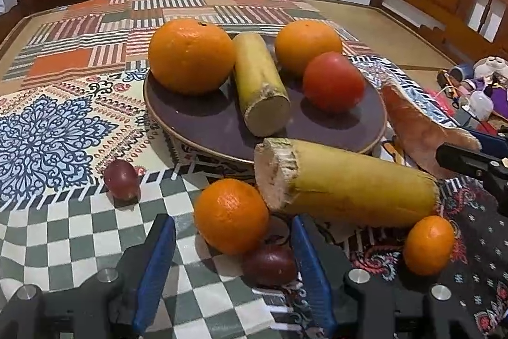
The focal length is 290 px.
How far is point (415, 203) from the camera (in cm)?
13.1
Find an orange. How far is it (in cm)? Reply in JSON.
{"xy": [191, 55], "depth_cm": 18.9}
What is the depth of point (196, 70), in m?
0.194
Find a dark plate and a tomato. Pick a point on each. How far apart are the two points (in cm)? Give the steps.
Dark plate: pixel (209, 123), depth ≈ 20.1 cm
Tomato: pixel (334, 85), depth ≈ 19.6 cm
Difference across the image ≈ 9.3 cm
Depth difference = 20.1 - 19.6 = 0.5 cm
Total distance = √(difference across the image² + depth difference²) = √(9.3² + 0.5²) = 9.3 cm
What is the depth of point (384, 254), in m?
0.143
